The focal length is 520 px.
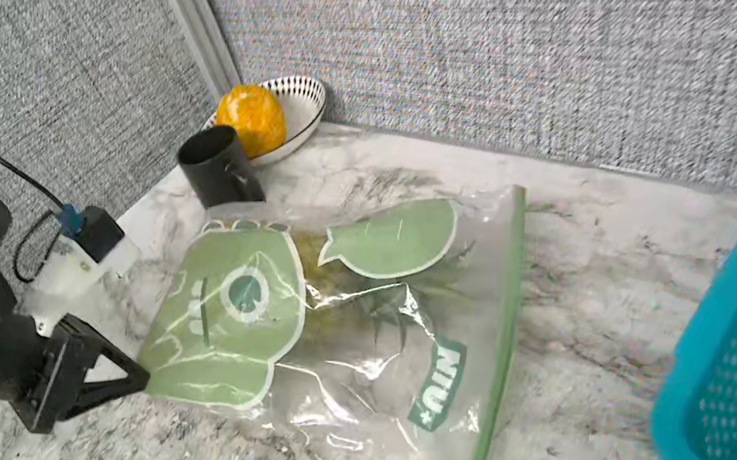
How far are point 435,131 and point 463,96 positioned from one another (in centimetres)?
7.0

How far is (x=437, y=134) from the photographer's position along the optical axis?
2.373 ft

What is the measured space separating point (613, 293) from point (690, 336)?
166 mm

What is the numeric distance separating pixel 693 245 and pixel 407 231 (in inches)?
10.26

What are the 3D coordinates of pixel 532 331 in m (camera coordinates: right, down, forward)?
(0.137, 0.083, 0.456)

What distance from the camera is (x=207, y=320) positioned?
39.5cm

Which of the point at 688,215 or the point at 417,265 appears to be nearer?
the point at 417,265

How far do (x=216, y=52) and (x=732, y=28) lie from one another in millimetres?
709

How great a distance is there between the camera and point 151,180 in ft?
2.855

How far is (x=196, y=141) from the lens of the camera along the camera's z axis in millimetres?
658

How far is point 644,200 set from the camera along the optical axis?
0.530 meters

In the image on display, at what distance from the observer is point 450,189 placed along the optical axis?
2.018 feet

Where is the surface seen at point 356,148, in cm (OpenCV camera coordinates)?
(-2.2, -10.4, 73.4)

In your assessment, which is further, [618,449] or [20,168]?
[20,168]

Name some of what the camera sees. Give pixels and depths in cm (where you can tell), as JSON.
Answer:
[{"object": "pineapple", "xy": [370, 308]}, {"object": "zip-top bag", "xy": [382, 379], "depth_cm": 40.4}]

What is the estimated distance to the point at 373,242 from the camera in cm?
40.3

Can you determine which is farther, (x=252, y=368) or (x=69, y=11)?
(x=69, y=11)

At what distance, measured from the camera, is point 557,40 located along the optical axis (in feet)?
1.837
